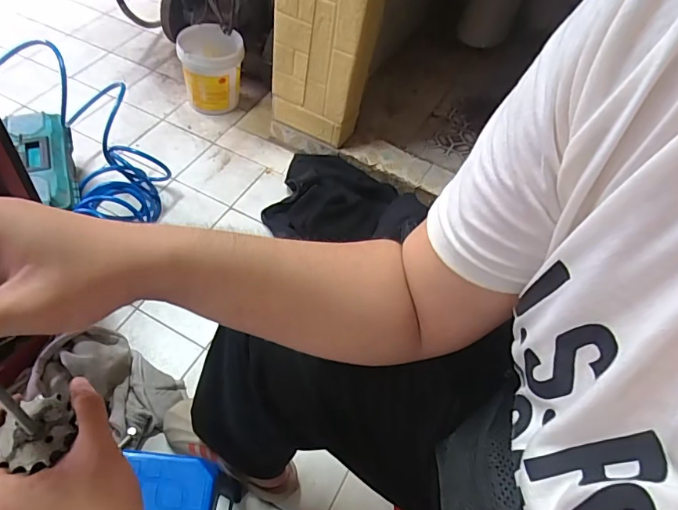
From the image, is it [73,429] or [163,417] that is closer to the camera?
[73,429]

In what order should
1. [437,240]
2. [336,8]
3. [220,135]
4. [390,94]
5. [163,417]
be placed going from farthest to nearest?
[390,94], [220,135], [336,8], [163,417], [437,240]

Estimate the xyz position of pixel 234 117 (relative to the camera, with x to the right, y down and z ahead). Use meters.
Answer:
(-0.378, -0.480, 1.627)

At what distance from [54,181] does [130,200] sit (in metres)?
0.185

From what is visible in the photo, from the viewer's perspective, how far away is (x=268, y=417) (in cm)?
53.0

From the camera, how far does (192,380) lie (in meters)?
0.973

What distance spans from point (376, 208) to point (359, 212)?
49mm

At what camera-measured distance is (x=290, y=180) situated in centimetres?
135.9

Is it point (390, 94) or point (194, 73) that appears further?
point (390, 94)

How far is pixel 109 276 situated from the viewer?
0.777 feet

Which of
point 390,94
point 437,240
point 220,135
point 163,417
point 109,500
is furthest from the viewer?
point 390,94

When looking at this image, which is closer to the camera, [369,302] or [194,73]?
[369,302]

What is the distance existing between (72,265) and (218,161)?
127.8 cm

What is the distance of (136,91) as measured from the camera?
1627 millimetres

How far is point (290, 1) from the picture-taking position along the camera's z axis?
1223 mm

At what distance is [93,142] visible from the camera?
4.684ft

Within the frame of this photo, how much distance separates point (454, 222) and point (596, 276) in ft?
0.321

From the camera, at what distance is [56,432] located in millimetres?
283

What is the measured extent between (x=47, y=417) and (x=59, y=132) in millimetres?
1130

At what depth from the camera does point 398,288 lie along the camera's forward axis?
37.0 cm

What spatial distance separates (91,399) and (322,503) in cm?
69.6

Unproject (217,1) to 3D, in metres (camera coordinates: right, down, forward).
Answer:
(-0.404, -0.811, 1.520)

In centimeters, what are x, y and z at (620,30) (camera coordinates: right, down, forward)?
(11.8, -9.5, 22.4)
